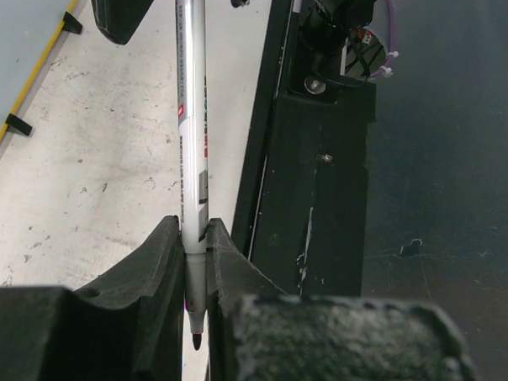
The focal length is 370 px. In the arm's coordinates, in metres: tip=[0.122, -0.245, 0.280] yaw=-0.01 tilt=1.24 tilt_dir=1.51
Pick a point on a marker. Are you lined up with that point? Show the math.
Marker: at (187, 15)
Going straight down, the gripper lands at: (194, 224)
Gap right in the picture ≈ -0.008 m
Gap up in the picture ≈ 0.061 m
Picture right, in the arm's axes = (cos(yaw), sin(yaw)) = (cos(-0.01), sin(-0.01)) = (1.000, -0.010)
Picture up, in the arm's axes = (-sin(yaw), cos(yaw)) = (0.010, 1.000)
Move = gap right × picture right + gap up × picture up = -0.008 × (1.000, -0.010) + 0.061 × (0.010, 1.000) = (-0.007, 0.061) m
Goal = tip + move = (0.122, -0.245) + (-0.007, 0.061) = (0.115, -0.184) m
Distance to move = √((-0.007)² + 0.061²) = 0.061 m
Lined up (within 0.02 m)? 0.061 ≥ 0.02, so no
